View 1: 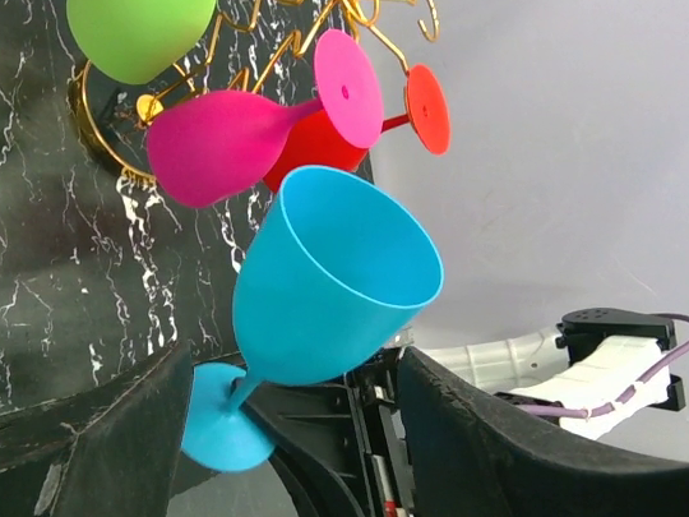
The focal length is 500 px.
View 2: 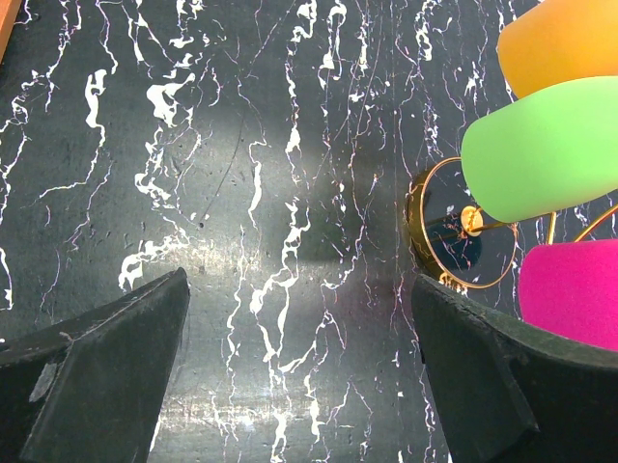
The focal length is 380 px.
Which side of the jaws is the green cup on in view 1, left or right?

Left.

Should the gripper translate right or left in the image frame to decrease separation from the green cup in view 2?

Right.

